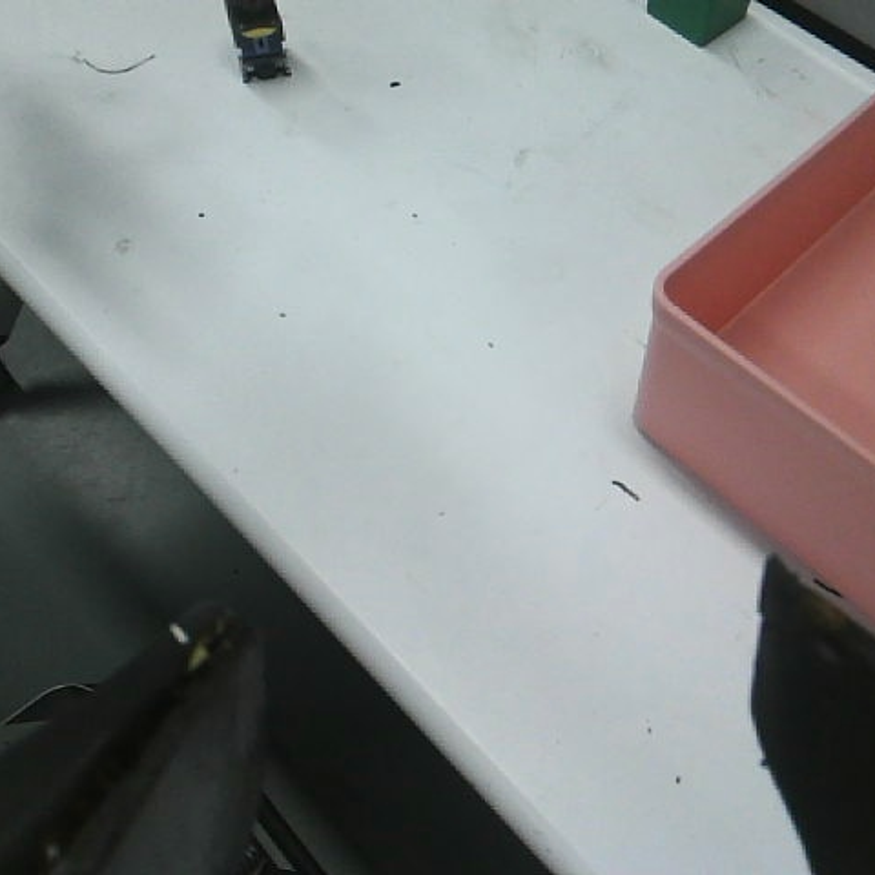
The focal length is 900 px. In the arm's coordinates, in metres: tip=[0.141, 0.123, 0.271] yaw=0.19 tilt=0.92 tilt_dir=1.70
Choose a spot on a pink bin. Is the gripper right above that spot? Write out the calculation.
Pink bin: pixel (861, 360)
Where the gripper would land: (455, 873)
Gap right in the picture ≈ 0.203 m
Gap up in the picture ≈ 0.232 m
Picture right, in the arm's axes = (cos(yaw), sin(yaw)) = (cos(0.19), sin(0.19)) = (0.982, 0.189)
Picture up, in the arm's axes = (-sin(yaw), cos(yaw)) = (-0.189, 0.982)
Move = gap right × picture right + gap up × picture up = 0.203 × (0.982, 0.189) + 0.232 × (-0.189, 0.982) = (0.155, 0.266) m
New position = tip + move = (0.141, 0.123) + (0.155, 0.266) = (0.296, 0.389) m
Length of the move = √(0.155² + 0.266²) = 0.308 m
Lined up (within 0.02 m)? 0.308 ≥ 0.02, so no
